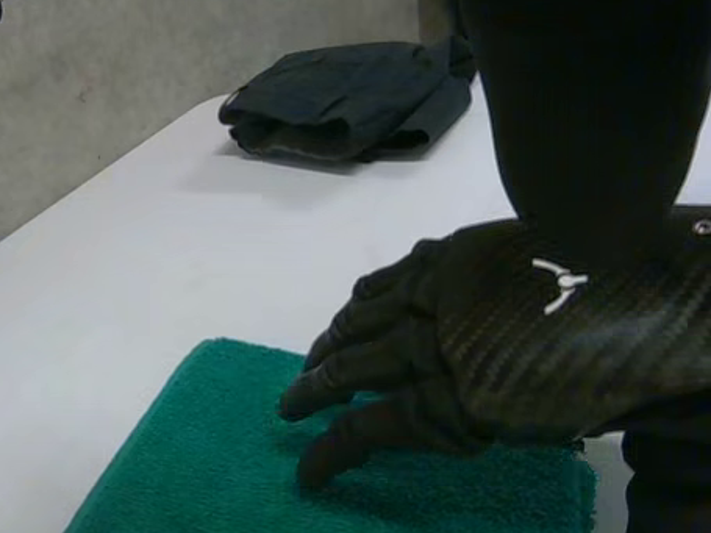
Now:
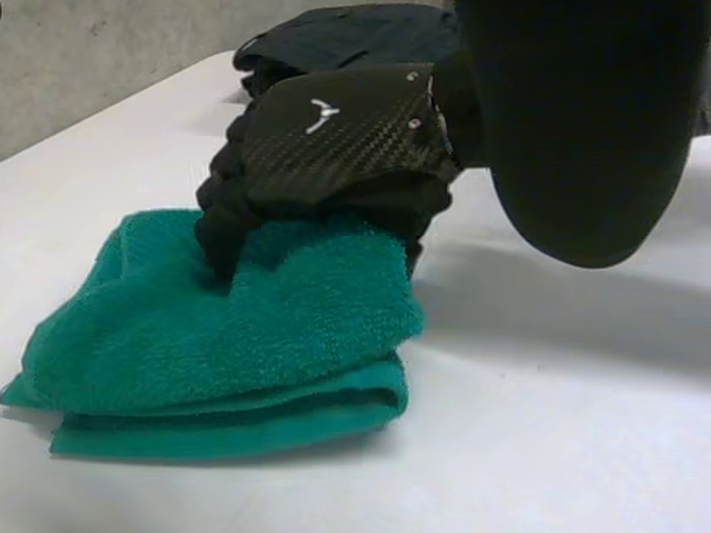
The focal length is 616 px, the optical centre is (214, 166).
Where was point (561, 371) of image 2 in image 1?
hidden
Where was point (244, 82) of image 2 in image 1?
[232, 132]
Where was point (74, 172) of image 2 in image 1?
[77, 243]
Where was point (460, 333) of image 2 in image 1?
hidden
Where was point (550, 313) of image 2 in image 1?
hidden
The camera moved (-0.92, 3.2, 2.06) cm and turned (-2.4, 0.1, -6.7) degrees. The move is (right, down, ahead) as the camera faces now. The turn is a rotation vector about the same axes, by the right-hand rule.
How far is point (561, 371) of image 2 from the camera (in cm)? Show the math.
Match in image 1: hidden, so can't triangulate
Depth by eye ≈ 28.7 cm
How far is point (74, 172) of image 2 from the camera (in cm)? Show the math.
Match in image 1: (77, 243)
Lens distortion: small
Corrected for the turn = (77, 243) rotated by (2.4, -0.1, 6.7) degrees = (70, 201)
Disparity in y = 201 − 172 = 29 px
Pixels from centre = 201 − 166 = 35 px
Depth = (focal length × move down − pixels from centre × move ahead) ÷ disparity = (616 × 3.2 − 35 × 2.06) ÷ 29 = (1971.2 − 72.1) ÷ 29 = 1899.1 ÷ 29 = 65.5 cm
